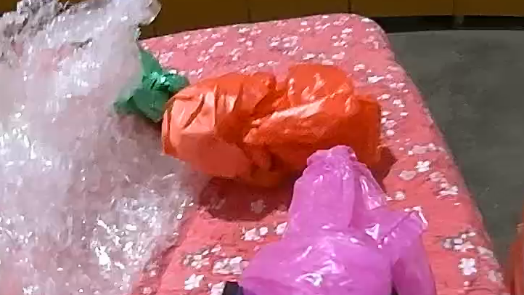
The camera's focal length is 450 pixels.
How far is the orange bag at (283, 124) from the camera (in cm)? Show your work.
True span ≈ 11.6 cm
Edges: (162, 141), (379, 112)
Span in pixels = √((379 − 162)² + (141 − 112)²) = 219 px
Distance = focal length × true span / span in pixels = 450 × 11.6 / 219 = 23.8 cm
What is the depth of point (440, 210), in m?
0.232
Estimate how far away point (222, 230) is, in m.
0.234
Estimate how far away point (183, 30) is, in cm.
158.9
